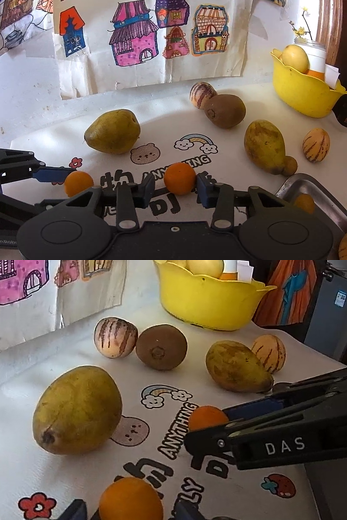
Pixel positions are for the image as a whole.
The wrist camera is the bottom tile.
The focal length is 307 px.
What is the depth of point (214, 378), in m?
0.319
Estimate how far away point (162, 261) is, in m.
0.485
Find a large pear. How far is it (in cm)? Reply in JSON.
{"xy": [76, 416], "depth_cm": 17.9}
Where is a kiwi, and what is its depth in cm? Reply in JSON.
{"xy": [162, 347], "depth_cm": 30.9}
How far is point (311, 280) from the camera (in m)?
1.070
